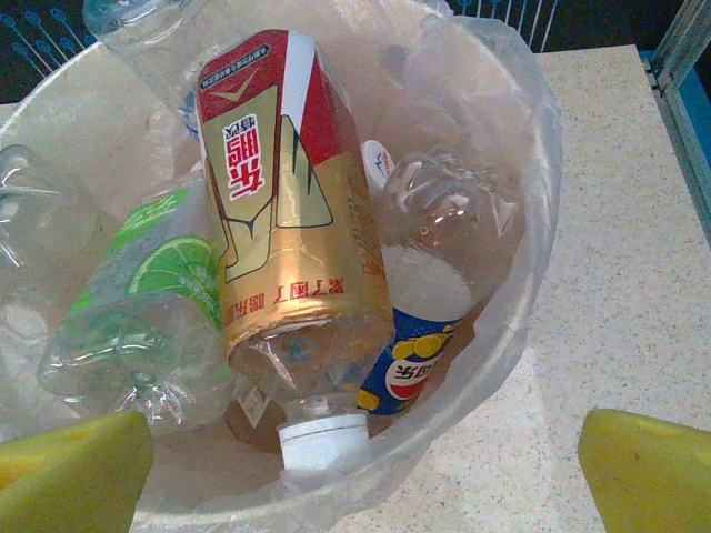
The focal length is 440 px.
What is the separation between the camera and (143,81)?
0.25 m

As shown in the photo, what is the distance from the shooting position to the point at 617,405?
395 millimetres

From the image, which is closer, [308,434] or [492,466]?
[308,434]

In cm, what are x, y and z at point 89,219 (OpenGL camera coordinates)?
(-12.6, 2.4, -20.2)

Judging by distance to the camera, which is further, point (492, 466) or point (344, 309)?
point (492, 466)

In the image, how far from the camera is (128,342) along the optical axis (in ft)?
0.52

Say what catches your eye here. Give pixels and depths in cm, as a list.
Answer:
- green-labelled bottle (143, 289): 16.3 cm
- blue-labelled bottle (417, 355): 22.4 cm
- red-gold bottle (289, 211): 14.9 cm

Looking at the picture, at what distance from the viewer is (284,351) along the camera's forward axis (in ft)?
0.47

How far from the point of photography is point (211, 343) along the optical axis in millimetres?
165

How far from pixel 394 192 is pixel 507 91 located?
6.2cm

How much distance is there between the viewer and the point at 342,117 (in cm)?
18.8

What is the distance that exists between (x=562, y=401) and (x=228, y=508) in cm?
35.5

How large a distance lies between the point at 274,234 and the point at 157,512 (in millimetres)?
97

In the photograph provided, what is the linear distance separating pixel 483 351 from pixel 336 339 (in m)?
0.05

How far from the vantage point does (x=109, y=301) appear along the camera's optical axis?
0.15 m

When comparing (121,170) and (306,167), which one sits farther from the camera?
(121,170)

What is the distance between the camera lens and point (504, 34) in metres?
0.18

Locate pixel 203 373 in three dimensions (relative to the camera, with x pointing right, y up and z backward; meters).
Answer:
(-0.059, -0.039, -0.166)
